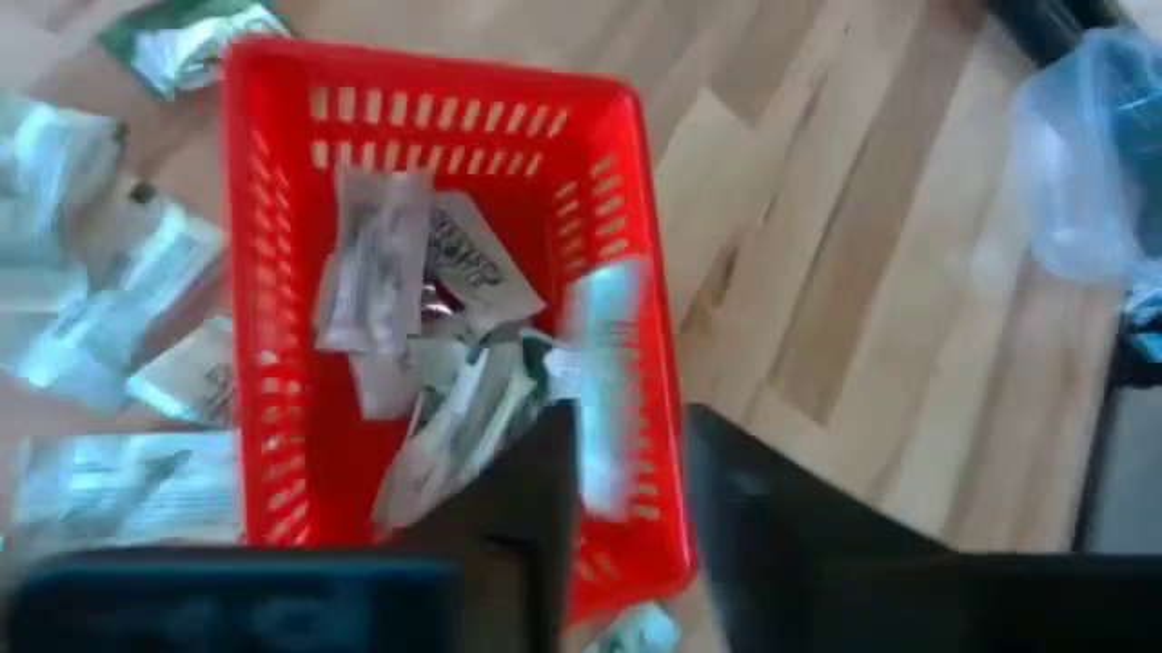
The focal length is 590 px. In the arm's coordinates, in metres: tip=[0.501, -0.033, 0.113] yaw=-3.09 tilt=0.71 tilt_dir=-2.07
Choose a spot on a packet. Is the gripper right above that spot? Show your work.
Packet: pixel (469, 262)
Going straight down, the gripper lands at: (490, 452)
Error right in the image ≈ -0.014 m
Error up in the image ≈ 0.064 m
Image right, in the arm's axes = (cos(yaw), sin(yaw)) = (cos(-3.09), sin(-3.09)) = (-0.999, -0.052)
Image up, in the arm's axes = (-sin(yaw), cos(yaw)) = (0.052, -0.999)
Move = error right × image right + error up × image up = -0.014 × (-0.999, -0.052) + 0.064 × (0.052, -0.999) = (0.017, -0.063) m
Target = tip + move = (0.501, -0.033) + (0.017, -0.063) = (0.518, -0.096) m
Length of the move = √(0.017² + (-0.063)²) = 0.065 m
Lined up (within 0.02 m)? 0.065 ≥ 0.02, so no
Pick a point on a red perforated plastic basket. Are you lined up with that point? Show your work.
Red perforated plastic basket: pixel (527, 136)
Going straight down, the gripper lands at: (490, 452)
Error right in the image ≈ -0.003 m
Error up in the image ≈ 0.100 m
Image right, in the arm's axes = (cos(yaw), sin(yaw)) = (cos(-3.09), sin(-3.09)) = (-0.999, -0.052)
Image up, in the arm's axes = (-sin(yaw), cos(yaw)) = (0.052, -0.999)
Move = error right × image right + error up × image up = -0.003 × (-0.999, -0.052) + 0.100 × (0.052, -0.999) = (0.008, -0.100) m
Target = tip + move = (0.501, -0.033) + (0.008, -0.100) = (0.509, -0.133) m
Length of the move = √(0.008² + (-0.100)²) = 0.100 m
Lined up (within 0.02 m)? 0.100 ≥ 0.02, so no
